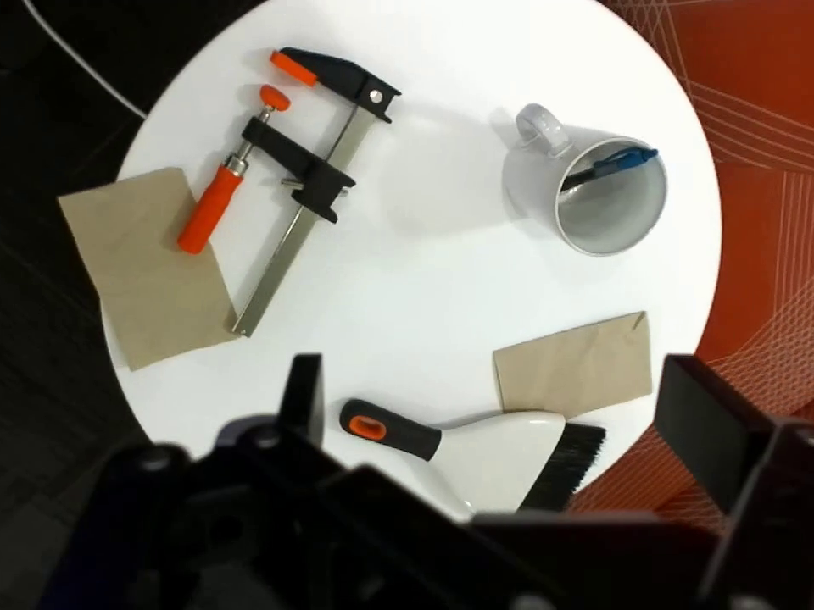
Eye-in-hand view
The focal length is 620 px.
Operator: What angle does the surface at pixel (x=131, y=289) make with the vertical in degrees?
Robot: Roughly 89 deg
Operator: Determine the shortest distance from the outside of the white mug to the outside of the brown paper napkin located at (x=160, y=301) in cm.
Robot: Roughly 26 cm
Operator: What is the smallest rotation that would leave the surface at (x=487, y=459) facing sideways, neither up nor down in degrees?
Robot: Roughly 88 deg
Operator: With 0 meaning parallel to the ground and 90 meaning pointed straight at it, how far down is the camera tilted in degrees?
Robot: Roughly 66 deg
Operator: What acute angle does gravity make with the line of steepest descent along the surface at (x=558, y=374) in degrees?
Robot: Roughly 88 deg
